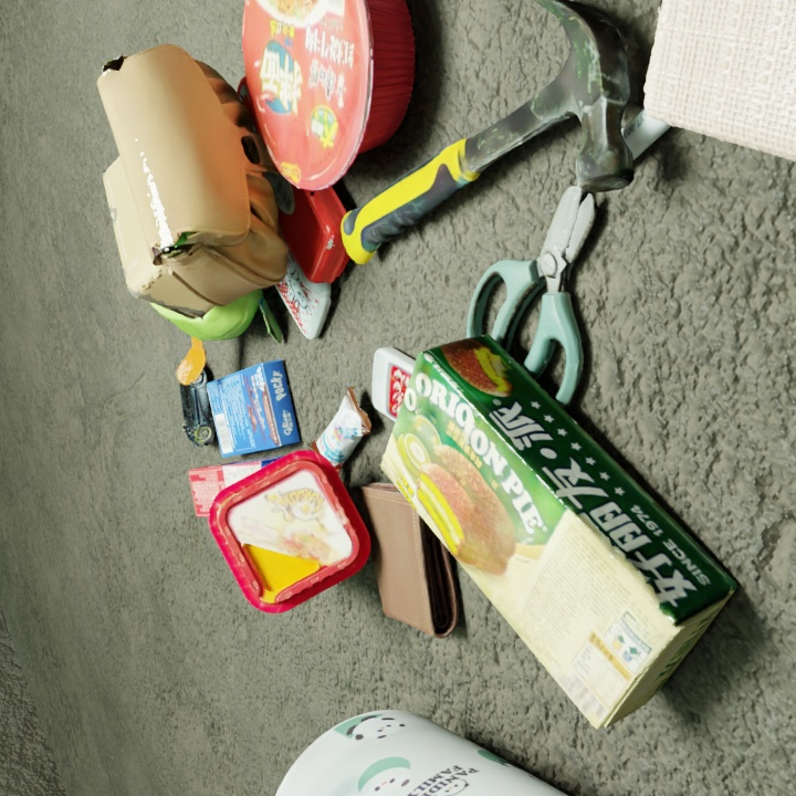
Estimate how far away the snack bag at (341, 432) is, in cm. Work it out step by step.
Opposite edges: (354, 389), (315, 450)
Physical size ≈ 6.4 cm
Apparent size = √((354 - 315)² + (450 - 389)²) = 72 px
Focal length ≈ 1010 px
Distance from the camera = focal length × physical size / apparent size = 1010 × 6.4 / 72 = 89.8 cm
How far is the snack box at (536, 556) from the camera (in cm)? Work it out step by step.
Opposite edges: (407, 385), (682, 661)
Physical size ≈ 24.7 cm
Apparent size = √((682 - 407)² + (661 - 385)²) = 390 px
Distance from the camera = focal length × physical size / apparent size = 1010 × 24.7 / 390 = 64.0 cm
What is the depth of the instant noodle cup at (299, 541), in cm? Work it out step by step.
Opposite edges: (227, 564), (351, 497)
Physical size ≈ 12.4 cm
Apparent size = √((351 - 227)² + (564 - 497)²) = 141 px
Distance from the camera = focal length × physical size / apparent size = 1010 × 12.4 / 141 = 88.8 cm
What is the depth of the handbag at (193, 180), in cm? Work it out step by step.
Opposite edges: (183, 49), (183, 314)
Physical size ≈ 21.4 cm
Apparent size = 314 - 49 = 265 px
Distance from the camera = focal length × physical size / apparent size = 1010 × 21.4 / 265 = 81.6 cm
